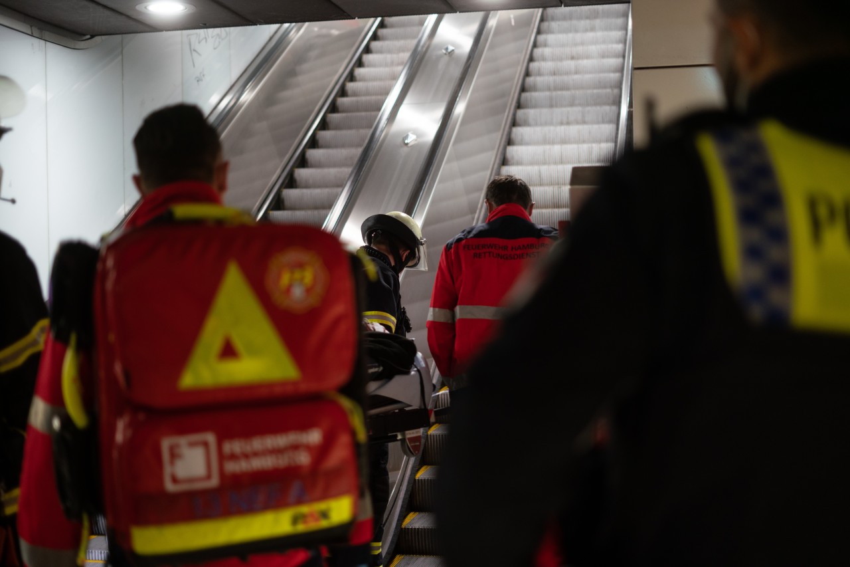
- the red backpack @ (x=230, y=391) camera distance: 209 cm
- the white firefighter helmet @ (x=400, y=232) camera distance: 394 cm
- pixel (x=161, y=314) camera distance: 206 cm
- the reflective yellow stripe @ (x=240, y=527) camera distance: 210 cm
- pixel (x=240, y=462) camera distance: 209 cm
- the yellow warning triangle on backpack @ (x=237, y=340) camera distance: 209 cm
